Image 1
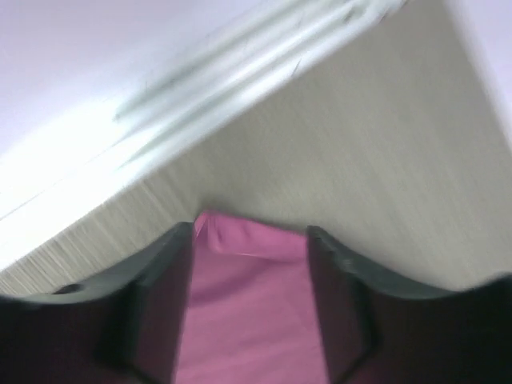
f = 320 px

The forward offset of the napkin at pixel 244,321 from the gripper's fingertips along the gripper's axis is 14 millimeters.
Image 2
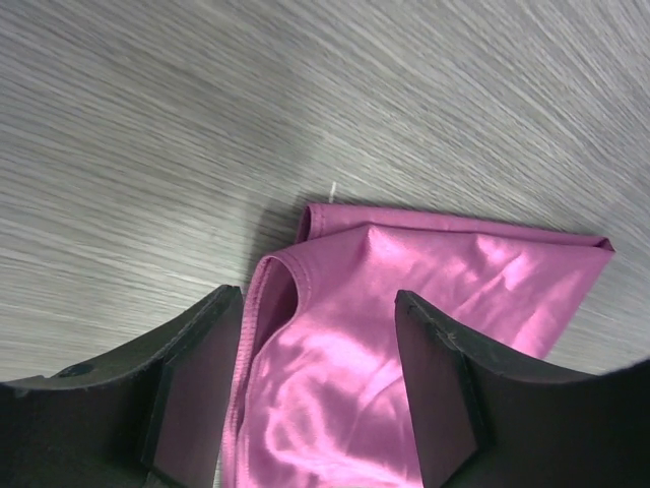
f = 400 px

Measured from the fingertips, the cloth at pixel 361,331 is 104 millimeters away.
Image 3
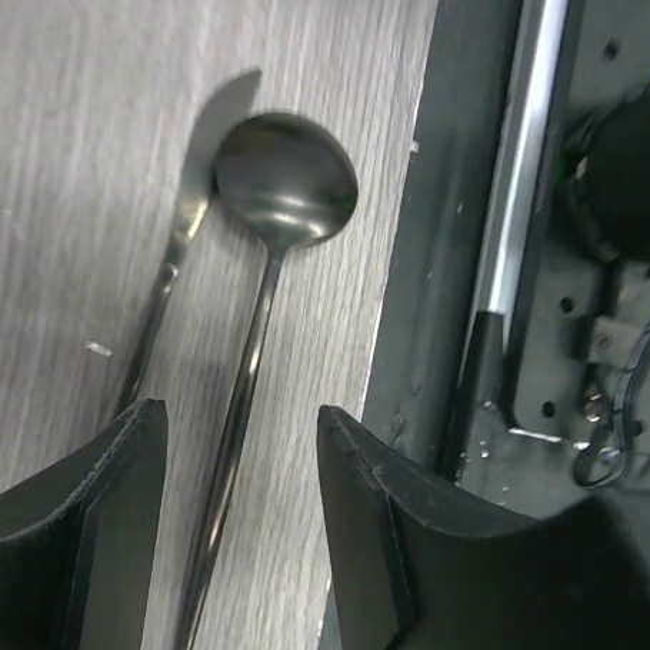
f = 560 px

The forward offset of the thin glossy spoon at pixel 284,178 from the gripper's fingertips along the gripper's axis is 82 millimeters.
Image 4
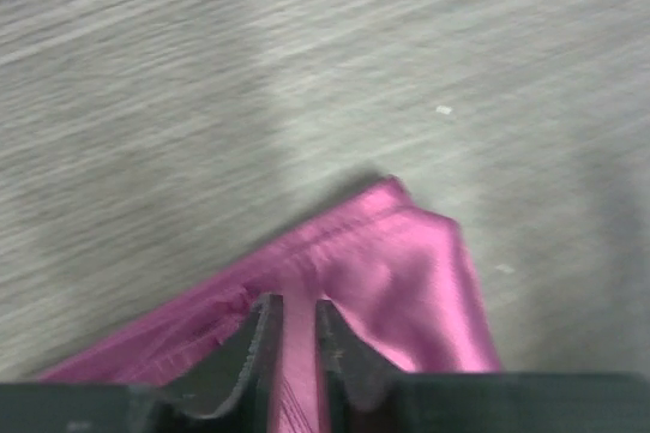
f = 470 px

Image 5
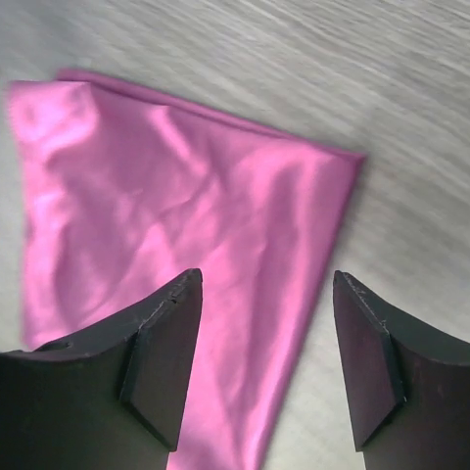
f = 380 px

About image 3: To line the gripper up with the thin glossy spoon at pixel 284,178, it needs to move 15 millimeters right.
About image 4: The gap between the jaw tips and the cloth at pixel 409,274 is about 40 millimeters.
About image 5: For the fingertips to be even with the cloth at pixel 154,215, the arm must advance 95 millimeters.
